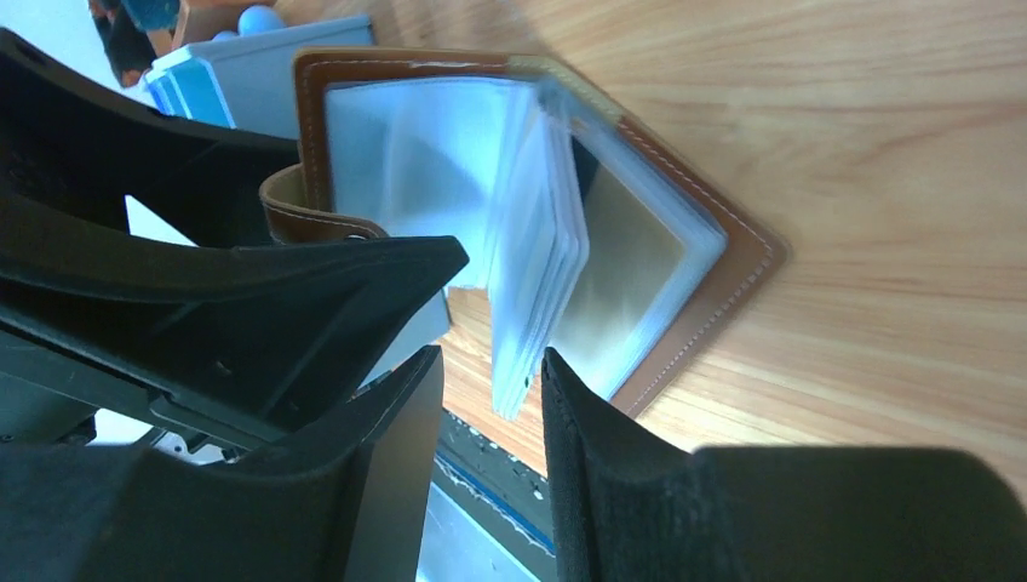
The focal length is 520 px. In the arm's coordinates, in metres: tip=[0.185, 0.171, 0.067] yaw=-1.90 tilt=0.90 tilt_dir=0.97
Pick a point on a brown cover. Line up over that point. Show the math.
Brown cover: at (750, 251)
Where the gripper would land: (510, 344)
Error right in the image ~ 0.040 m
Error up in the image ~ 0.034 m
Image right, in the arm's axes = (cos(yaw), sin(yaw)) = (cos(-1.90), sin(-1.90)) = (-0.323, -0.946)
Image up, in the arm's axes = (-sin(yaw), cos(yaw)) = (0.946, -0.323)
Move = error right * image right + error up * image up = 0.040 * (-0.323, -0.946) + 0.034 * (0.946, -0.323) = (0.019, -0.049) m
New position = tip + move = (0.185, 0.171) + (0.019, -0.049) = (0.204, 0.122) m
Length of the move = sqrt(0.019**2 + (-0.049)**2) = 0.053 m
Lined up to begin with (within 0.02 m)? 0.053 >= 0.02, so no
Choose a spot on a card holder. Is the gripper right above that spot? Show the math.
Card holder: at (472, 146)
Where the gripper would land: (510, 344)
Error right in the image ~ -0.042 m
Error up in the image ~ 0.042 m
Image right, in the arm's axes = (cos(yaw), sin(yaw)) = (cos(-1.90), sin(-1.90)) = (-0.323, -0.946)
Image up, in the arm's axes = (-sin(yaw), cos(yaw)) = (0.946, -0.323)
Move = error right * image right + error up * image up = -0.042 * (-0.323, -0.946) + 0.042 * (0.946, -0.323) = (0.053, 0.026) m
New position = tip + move = (0.185, 0.171) + (0.053, 0.026) = (0.238, 0.197) m
Length of the move = sqrt(0.053**2 + 0.026**2) = 0.059 m
Lined up (within 0.02 m)? 0.059 >= 0.02, so no
